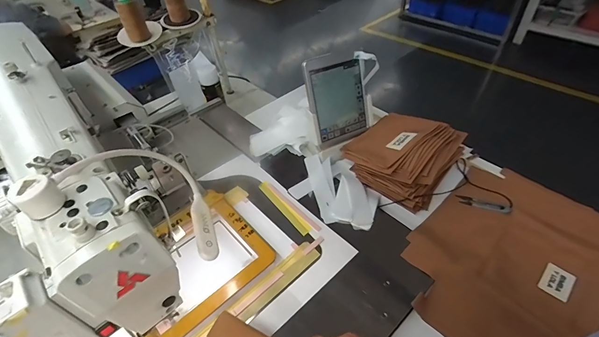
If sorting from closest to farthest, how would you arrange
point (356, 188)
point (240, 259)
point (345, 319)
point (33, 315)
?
point (33, 315), point (345, 319), point (240, 259), point (356, 188)

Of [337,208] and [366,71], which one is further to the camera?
[366,71]

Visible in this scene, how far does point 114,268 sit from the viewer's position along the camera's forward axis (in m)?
0.33

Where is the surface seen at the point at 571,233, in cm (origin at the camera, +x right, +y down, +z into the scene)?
(51.2, 12.3, 59.3)

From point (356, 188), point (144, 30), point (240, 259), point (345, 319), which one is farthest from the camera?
point (144, 30)

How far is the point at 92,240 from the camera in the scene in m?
0.32

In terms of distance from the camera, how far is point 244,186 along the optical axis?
698 millimetres

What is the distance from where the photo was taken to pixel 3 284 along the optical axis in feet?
0.98

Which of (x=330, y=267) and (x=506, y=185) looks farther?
(x=506, y=185)

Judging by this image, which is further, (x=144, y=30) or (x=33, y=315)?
(x=144, y=30)

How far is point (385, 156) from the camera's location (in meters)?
0.67

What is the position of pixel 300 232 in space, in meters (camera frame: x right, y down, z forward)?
(0.002, 0.125, 0.618)

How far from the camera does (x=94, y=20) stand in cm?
181.3

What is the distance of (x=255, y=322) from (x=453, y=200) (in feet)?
1.53

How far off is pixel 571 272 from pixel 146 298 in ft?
2.18

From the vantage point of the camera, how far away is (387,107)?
110.50 inches

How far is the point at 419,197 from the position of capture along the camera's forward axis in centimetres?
63.0

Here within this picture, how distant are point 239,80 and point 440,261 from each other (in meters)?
0.97

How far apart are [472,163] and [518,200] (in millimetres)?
120

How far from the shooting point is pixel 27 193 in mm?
325

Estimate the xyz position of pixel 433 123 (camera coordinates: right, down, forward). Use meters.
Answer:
(0.299, -0.099, 0.701)

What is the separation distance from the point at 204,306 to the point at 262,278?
0.339ft

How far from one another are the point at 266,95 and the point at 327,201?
652mm
